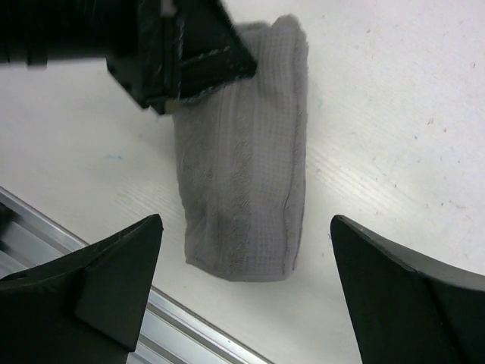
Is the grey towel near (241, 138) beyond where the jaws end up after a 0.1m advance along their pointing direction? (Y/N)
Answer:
N
